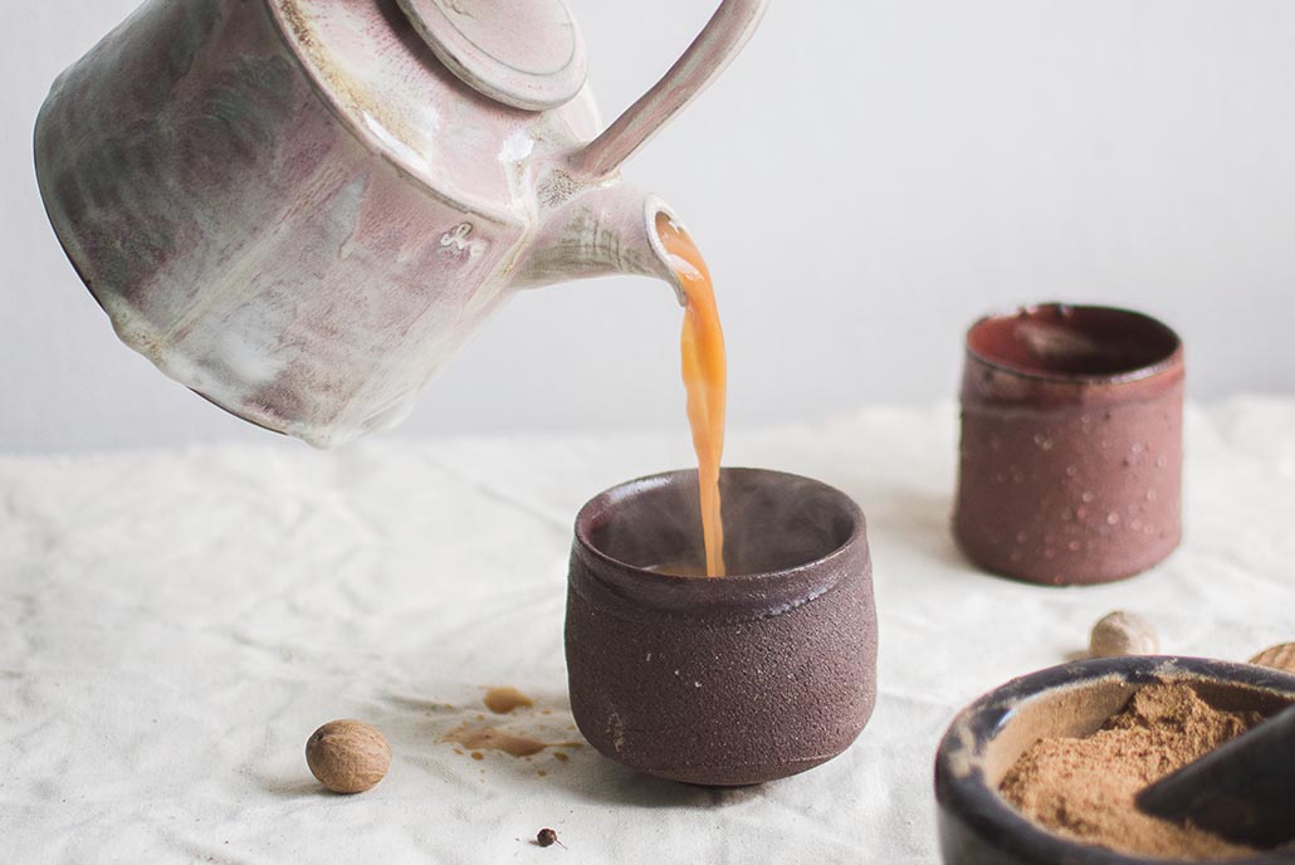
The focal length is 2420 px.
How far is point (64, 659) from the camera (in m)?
0.779
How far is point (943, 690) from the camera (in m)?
0.758
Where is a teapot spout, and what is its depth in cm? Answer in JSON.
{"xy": [599, 239], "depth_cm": 65.3}
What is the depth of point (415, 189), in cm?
61.3
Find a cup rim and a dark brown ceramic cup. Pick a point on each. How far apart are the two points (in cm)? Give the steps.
Cup rim: at (709, 580), depth ≈ 65.7 cm
Dark brown ceramic cup: at (722, 633), depth ≈ 65.8 cm
Offset in the image plane ≈ 1.4 cm
Depth offset = 65.8 − 65.7 = 0.1 cm
Distance = √(offset in the image plane² + depth offset²) = √(1.4² + 0.1²) = 1.4 cm
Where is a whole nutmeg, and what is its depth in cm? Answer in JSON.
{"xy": [347, 754], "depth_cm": 69.0}
